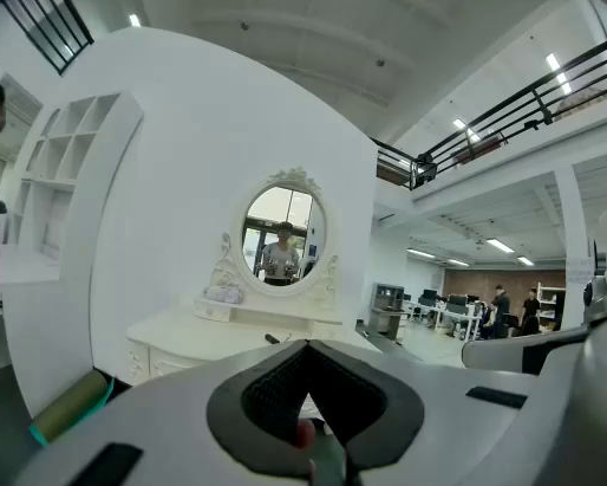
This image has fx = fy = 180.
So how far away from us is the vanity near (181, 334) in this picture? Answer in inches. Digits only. 19.9
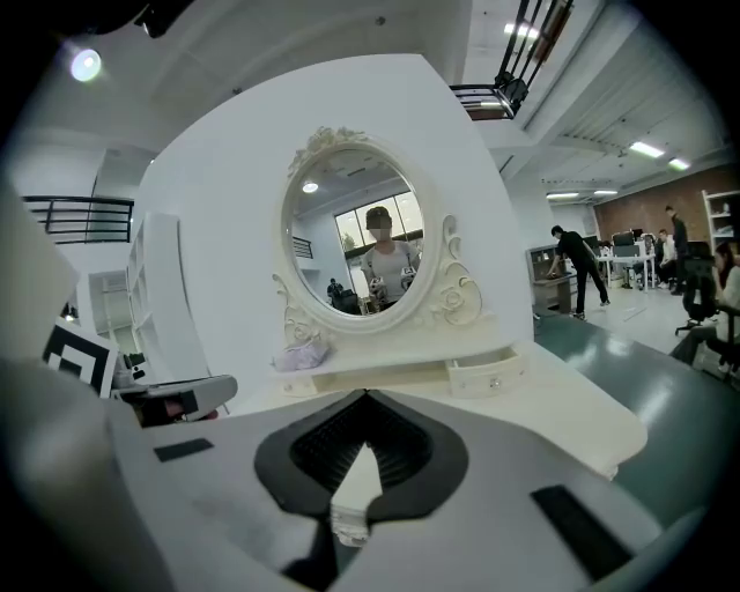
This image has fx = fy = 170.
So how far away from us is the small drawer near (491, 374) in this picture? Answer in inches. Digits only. 11.3
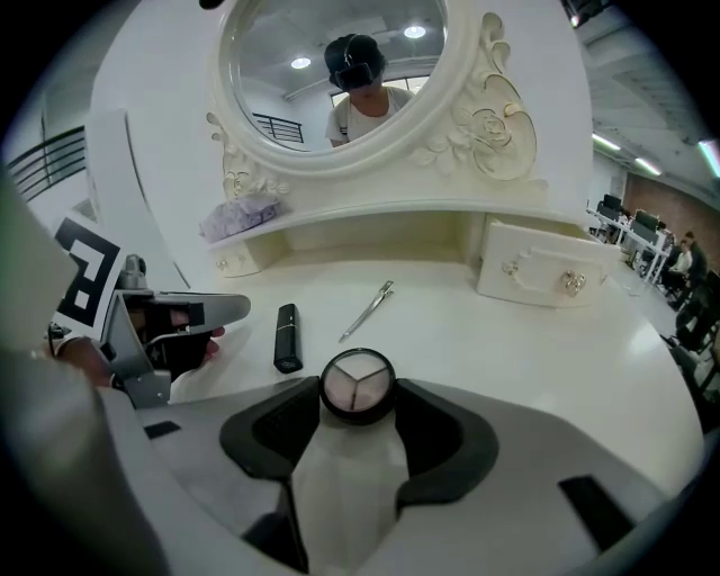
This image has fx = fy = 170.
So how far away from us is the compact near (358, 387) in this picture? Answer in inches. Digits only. 3.8
